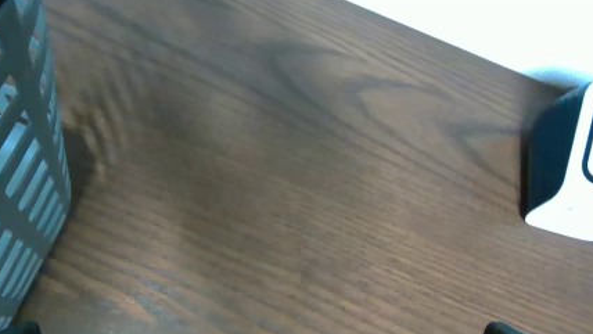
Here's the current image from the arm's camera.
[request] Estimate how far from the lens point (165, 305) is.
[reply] Close to 32cm.
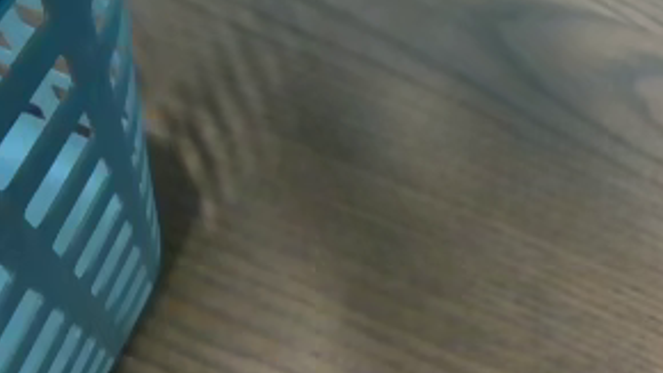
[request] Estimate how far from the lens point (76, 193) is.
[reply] Close to 21cm.
